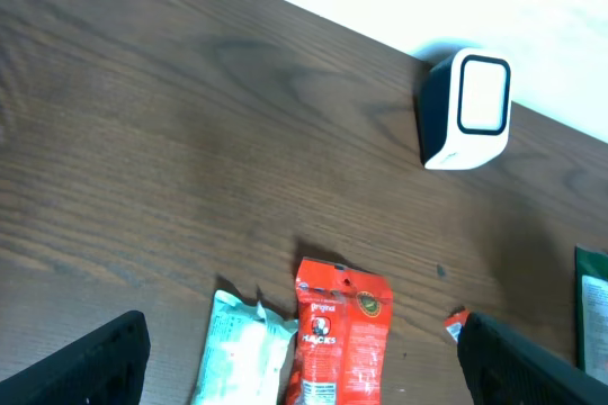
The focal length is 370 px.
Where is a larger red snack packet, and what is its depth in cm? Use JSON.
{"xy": [345, 294], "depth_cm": 35.4}
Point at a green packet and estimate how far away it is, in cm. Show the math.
Location: (249, 331)
Endpoints: (205, 347), (281, 363)
Size in the image = √((281 - 205)² + (363 - 347)²) = 78 px
True size ≈ 6.7 cm
Depth = focal length · true size / size in the image = 370 · 6.7 / 78 = 31.8 cm
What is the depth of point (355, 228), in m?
0.41
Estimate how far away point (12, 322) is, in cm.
28.9
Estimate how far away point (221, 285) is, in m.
0.35
